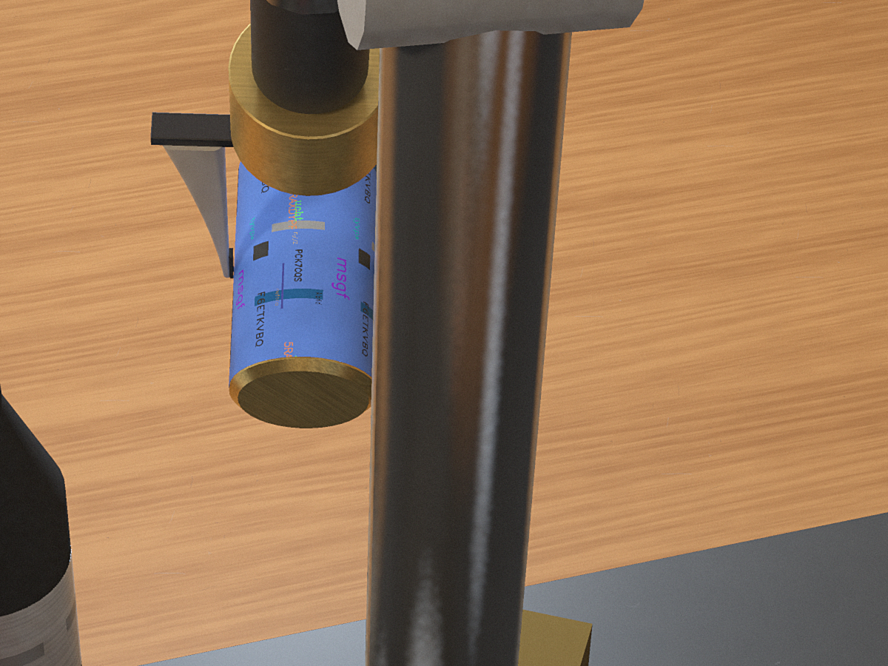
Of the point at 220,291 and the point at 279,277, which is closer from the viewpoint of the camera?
the point at 279,277

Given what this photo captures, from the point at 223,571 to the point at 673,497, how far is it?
0.405m

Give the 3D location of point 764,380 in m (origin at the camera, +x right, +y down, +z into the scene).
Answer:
(0.301, 0.045, 2.343)

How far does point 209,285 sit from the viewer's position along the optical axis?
7.972 ft

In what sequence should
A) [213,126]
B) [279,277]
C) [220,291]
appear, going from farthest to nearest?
[220,291], [279,277], [213,126]

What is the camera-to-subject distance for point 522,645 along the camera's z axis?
117.7 centimetres

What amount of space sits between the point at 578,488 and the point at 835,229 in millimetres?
480

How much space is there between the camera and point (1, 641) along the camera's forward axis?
105.2 centimetres

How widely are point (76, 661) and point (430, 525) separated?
14.84 inches

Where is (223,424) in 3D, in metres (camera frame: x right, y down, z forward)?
(-0.201, 0.083, 2.274)

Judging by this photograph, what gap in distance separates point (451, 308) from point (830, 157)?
1.964m

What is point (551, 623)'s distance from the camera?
3.901 feet

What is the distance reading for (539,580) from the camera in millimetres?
2131

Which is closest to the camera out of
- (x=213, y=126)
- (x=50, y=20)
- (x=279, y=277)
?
(x=213, y=126)

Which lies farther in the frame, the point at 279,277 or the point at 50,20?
the point at 50,20

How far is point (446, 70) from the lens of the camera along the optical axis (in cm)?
65.9

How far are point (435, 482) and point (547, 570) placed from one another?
54.83 inches

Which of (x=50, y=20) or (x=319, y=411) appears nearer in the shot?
(x=319, y=411)

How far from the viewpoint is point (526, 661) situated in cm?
117.0

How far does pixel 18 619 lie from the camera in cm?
104.9

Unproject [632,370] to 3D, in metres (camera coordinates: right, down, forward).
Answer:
(0.177, 0.035, 2.349)

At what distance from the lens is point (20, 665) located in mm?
1065

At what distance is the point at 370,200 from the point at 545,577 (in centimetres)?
104.7
